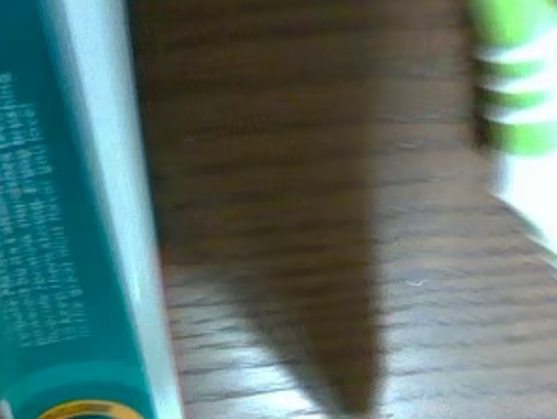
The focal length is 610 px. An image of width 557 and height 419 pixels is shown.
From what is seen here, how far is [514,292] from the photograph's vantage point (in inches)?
3.82

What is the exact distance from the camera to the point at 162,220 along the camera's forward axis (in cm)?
8.0

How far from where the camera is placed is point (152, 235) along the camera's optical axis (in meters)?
0.08

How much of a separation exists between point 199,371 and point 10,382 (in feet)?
0.10

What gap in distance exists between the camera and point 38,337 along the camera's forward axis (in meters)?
0.06

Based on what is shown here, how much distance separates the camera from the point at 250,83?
0.08 meters

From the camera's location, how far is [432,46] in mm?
78

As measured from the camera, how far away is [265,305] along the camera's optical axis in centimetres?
8.9

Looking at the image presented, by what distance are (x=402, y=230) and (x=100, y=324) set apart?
0.146 feet

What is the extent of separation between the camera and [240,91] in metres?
0.08

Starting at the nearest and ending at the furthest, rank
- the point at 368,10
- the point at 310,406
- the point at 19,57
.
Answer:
the point at 19,57, the point at 368,10, the point at 310,406

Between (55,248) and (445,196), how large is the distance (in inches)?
2.10

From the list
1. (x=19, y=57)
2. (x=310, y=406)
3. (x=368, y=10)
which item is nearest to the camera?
(x=19, y=57)

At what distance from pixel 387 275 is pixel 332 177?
1.8 cm

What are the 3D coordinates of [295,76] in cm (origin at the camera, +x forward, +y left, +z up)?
(7.6, -0.2, 1.6)

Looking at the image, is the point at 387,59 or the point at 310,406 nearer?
the point at 387,59

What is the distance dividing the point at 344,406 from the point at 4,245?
63 millimetres

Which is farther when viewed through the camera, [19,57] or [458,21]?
[458,21]

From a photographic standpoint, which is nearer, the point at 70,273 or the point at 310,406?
the point at 70,273

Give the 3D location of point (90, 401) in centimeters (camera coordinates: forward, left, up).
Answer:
(6.9, 2.2, -2.3)

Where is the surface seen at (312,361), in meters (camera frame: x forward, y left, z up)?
(0.095, -0.005, -0.024)

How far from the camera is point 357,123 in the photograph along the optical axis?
81mm

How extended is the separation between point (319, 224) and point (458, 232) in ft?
0.07
